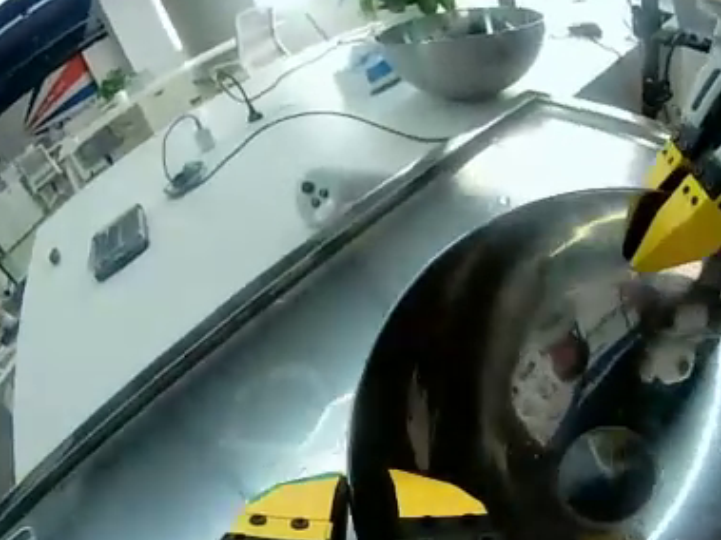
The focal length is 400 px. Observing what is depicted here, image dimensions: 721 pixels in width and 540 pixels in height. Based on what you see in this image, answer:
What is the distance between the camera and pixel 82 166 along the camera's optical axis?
3.531 meters

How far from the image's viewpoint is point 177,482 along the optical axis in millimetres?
212

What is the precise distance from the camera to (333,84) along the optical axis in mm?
878

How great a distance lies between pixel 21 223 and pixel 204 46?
359.4 centimetres

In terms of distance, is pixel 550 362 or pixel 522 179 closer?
pixel 550 362

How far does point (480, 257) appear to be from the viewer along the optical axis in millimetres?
158

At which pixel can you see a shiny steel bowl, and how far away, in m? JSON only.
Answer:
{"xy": [623, 432], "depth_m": 0.138}

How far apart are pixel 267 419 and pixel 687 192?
0.255 m

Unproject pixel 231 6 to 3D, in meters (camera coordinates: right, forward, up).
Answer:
(-1.601, 4.134, 3.391)

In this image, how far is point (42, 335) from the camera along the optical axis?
494 millimetres

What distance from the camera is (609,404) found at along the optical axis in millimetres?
146

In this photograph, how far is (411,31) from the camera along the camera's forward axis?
1.978 feet

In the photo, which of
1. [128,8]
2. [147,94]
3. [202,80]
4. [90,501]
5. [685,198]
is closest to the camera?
[685,198]

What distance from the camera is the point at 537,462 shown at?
0.456 ft

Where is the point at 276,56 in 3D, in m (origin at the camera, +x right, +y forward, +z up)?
(-0.638, 2.787, 1.686)

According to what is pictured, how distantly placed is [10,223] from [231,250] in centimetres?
570.9

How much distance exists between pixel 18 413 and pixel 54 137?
227.65 inches

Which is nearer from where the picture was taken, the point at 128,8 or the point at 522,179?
the point at 522,179
